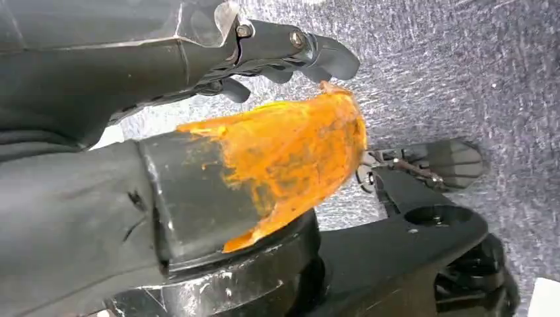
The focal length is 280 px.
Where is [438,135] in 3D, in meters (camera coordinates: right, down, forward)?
(0.269, -0.042, 0.492)

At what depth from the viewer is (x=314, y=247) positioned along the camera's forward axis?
0.137 meters

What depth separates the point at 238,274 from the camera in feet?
0.357

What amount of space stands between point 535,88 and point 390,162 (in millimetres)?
233

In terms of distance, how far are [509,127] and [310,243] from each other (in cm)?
45.9

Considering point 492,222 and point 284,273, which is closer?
point 284,273

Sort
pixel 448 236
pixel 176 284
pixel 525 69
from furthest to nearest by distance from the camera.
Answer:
pixel 525 69
pixel 448 236
pixel 176 284

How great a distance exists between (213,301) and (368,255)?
9.8cm

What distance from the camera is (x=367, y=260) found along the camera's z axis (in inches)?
6.38

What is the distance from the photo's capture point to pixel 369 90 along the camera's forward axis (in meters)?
0.547

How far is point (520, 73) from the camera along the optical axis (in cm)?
41.7

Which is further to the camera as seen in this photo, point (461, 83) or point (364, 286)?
point (461, 83)

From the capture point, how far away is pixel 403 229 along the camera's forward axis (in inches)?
7.73

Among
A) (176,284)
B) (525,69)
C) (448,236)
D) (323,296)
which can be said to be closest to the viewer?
(176,284)

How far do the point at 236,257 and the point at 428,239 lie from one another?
12.9 cm

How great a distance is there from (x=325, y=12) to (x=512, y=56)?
0.330m

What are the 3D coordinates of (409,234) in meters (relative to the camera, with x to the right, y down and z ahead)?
(0.083, 0.050, 0.189)

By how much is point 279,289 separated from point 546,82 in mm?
501

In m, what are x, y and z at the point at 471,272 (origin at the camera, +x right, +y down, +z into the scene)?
(0.118, 0.071, 0.176)

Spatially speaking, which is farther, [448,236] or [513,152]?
[513,152]

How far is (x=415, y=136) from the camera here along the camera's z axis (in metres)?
0.514

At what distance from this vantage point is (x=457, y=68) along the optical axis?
0.460 meters

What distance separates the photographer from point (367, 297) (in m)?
0.133
